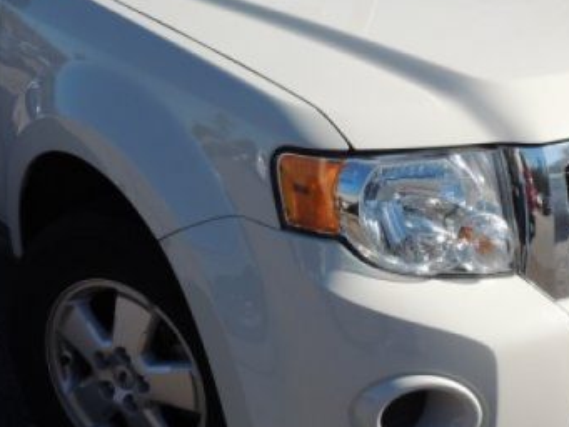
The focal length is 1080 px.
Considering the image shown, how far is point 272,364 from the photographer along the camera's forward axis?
2021mm

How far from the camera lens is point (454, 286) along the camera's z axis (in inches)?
78.9

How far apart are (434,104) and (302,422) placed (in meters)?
0.65

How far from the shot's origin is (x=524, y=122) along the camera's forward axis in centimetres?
205

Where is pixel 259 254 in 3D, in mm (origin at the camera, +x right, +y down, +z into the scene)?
(-47, 75, 2003)

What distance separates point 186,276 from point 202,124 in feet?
0.99

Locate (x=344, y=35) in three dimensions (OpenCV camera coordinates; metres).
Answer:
(0.13, -0.38, 2.31)

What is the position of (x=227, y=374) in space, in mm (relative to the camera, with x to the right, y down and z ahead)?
(-111, 312, 2101)

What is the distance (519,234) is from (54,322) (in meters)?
1.20

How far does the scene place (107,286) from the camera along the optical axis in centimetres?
244

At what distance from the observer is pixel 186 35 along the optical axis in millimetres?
2298

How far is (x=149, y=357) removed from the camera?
242cm

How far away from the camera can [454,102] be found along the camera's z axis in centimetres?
207

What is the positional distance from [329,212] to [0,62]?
1.26 meters

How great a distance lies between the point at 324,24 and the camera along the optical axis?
2.38 metres

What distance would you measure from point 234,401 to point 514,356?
540mm

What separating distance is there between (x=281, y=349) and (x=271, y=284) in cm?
12

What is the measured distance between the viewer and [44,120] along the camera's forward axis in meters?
2.55
